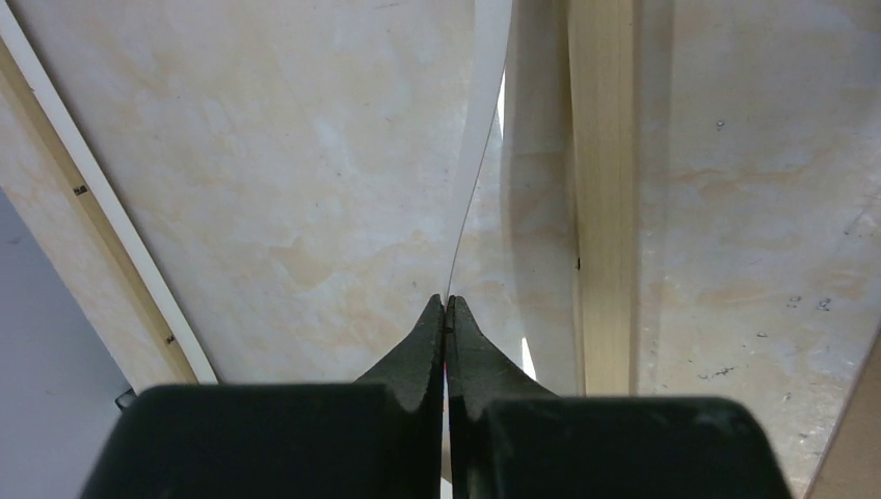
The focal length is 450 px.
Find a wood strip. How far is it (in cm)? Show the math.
Position in the image: (610, 234)
Edges: (574, 197), (635, 197)
Size in the image = 635 - 574 = 61 px
Physical size ≈ 1.7 cm
Depth = focal length × physical size / size in the image = 450 × 1.7 / 61 = 12.5 cm
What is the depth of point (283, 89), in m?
0.180
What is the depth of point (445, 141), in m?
0.158
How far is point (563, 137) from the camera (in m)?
0.138
